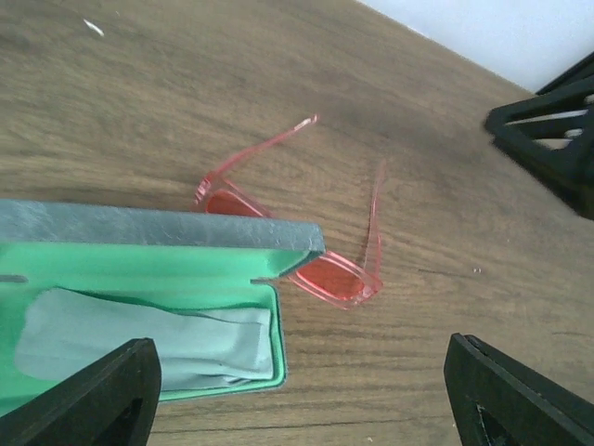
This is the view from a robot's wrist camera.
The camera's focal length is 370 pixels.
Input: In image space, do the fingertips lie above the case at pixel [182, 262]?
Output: No
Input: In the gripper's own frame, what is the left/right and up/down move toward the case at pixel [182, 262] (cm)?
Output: 6.6 centimetres left, 3.0 centimetres down
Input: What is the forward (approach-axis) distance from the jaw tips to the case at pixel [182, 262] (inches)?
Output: Approx. 4.0 inches
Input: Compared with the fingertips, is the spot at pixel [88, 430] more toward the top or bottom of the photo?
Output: Bottom
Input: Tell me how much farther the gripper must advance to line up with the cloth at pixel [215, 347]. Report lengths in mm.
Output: Approx. 97 millimetres
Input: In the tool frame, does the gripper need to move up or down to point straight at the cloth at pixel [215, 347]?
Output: Down
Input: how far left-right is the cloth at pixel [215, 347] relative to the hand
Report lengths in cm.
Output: 5.2 centimetres left
